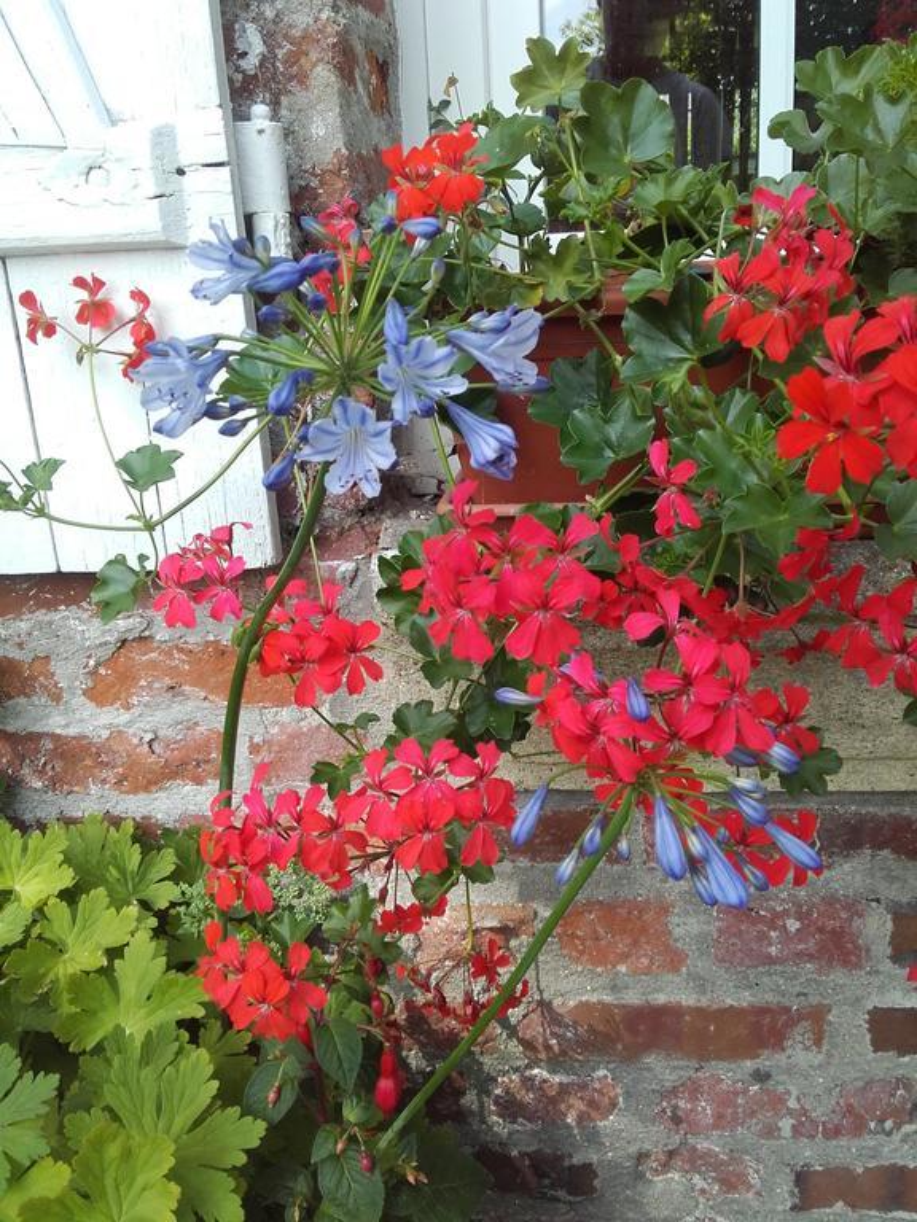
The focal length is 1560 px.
How wide do my fingers need to spread to hold the bright red bloom near (x=830, y=433)? (in centimetres) Return JSON.
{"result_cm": 5.9}
Camera-wise, the green leaf with serrated edge near (x=128, y=998) or the thick green stem near (x=515, y=972), which is closer? Return JSON.
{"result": "thick green stem"}
Please estimate the real-world length of the red brick near (x=669, y=1030), taking its longest visible dimension. (in centimetres) Return JSON.
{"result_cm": 21.6}
Judging from the image, how far is the bright red bloom near (x=830, y=433) from the thick green stem near (x=515, y=972)? (in centimetres) Return JSON.
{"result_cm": 32.8}
